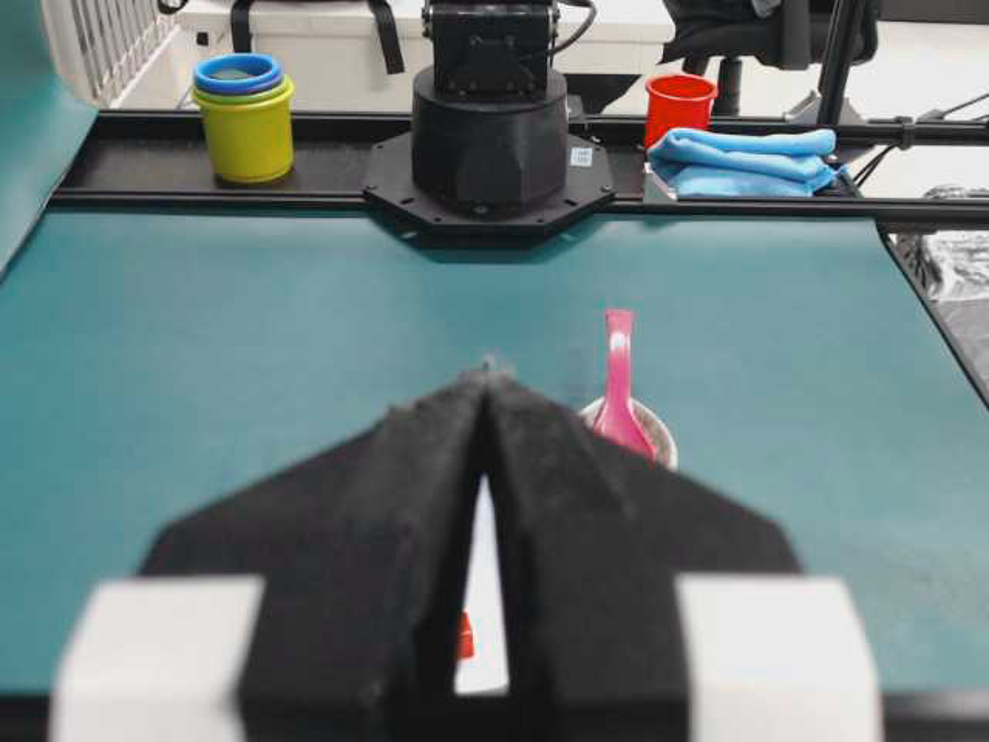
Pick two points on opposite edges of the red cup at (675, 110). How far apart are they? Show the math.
Physical span ≈ 5.4 cm
Edges: (647, 110), (710, 112)
Apparent span = √((710 - 647)² + (112 - 110)²) = 63 px
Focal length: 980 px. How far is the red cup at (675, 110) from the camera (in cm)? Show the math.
Depth = focal length × physical span / apparent span = 980 × 5.4 / 63 = 84.0 cm
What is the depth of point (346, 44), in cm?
125.7
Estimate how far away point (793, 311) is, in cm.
63.8
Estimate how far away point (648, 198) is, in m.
0.761
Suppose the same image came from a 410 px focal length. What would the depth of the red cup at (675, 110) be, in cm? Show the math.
Depth = focal length × physical span / apparent span = 410 × 5.4 / 63 = 35.1 cm
